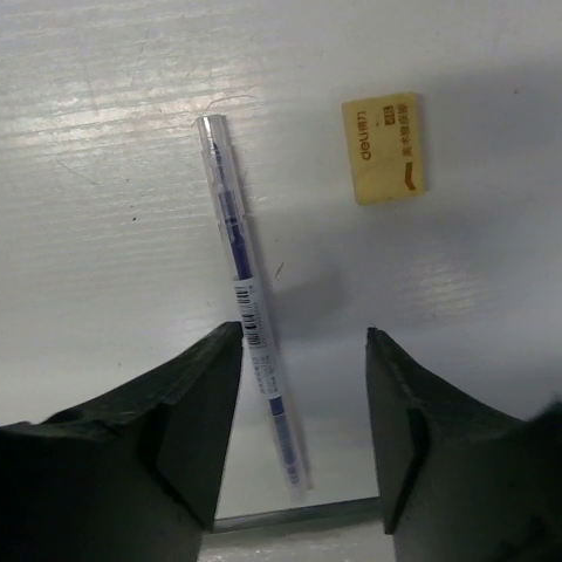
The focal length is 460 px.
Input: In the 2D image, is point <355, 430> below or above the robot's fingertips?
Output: below
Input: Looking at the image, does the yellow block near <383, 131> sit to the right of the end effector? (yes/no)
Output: yes
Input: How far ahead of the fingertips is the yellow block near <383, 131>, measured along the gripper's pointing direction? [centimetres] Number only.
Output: 4.6
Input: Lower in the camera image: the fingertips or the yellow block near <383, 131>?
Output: the fingertips
